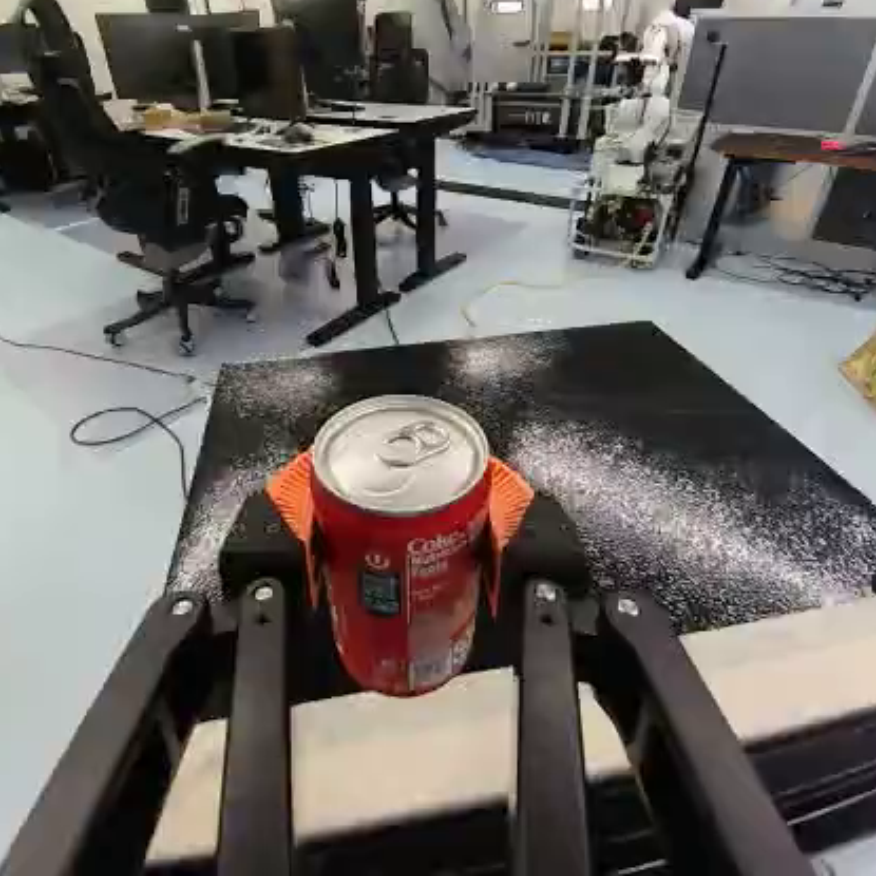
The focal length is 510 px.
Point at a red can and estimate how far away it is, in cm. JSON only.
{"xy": [393, 433], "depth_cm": 16.5}
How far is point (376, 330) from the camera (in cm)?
226.8
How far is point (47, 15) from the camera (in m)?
1.44
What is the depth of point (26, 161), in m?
4.47
